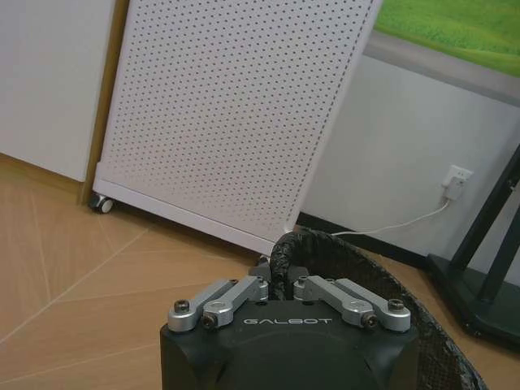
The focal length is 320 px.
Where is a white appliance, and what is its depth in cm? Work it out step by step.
Position in the image: (230, 89)
Edges: (118, 65), (331, 129)
Size in the image = √((331 - 118)² + (129 - 65)²) = 222 px
True size ≈ 54.7 cm
Distance from the camera = focal length × true size / size in the image = 320 × 54.7 / 222 = 78.8 cm
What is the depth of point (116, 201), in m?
0.968
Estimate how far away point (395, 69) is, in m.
1.144
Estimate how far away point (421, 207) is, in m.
1.265
